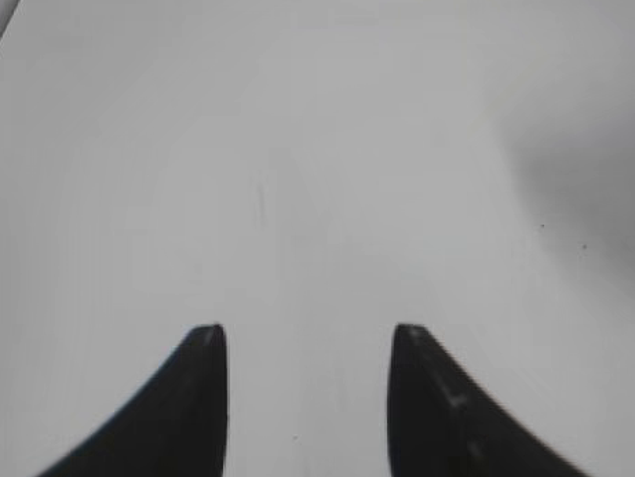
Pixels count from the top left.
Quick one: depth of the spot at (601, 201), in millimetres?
about 474 millimetres
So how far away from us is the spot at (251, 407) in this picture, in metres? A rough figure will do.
about 0.38 metres
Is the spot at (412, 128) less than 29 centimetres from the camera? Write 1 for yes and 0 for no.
0
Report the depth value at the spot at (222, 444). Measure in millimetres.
about 116 millimetres
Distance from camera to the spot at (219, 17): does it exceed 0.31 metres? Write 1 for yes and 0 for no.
1
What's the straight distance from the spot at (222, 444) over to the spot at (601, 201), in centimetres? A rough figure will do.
about 42 centimetres
